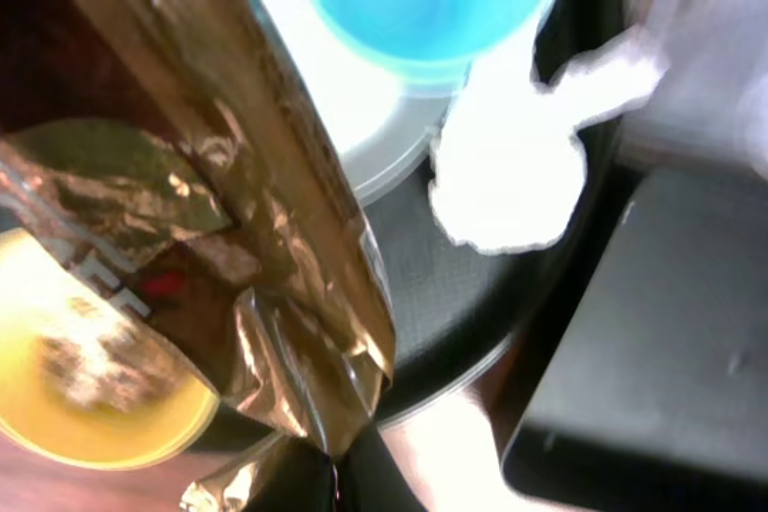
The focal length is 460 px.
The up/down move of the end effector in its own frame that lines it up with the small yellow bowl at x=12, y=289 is 1.3 inches down.
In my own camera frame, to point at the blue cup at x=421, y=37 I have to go up.
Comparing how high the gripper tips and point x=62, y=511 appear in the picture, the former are higher.
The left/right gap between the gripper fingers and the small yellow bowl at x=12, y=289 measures 6.0 inches left.
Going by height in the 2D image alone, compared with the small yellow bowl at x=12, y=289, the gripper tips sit lower.
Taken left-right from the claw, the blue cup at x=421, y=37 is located 1.4 inches right.
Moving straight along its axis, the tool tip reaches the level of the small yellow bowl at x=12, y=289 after 4.5 inches.
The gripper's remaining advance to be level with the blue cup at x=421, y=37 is 5.6 inches.
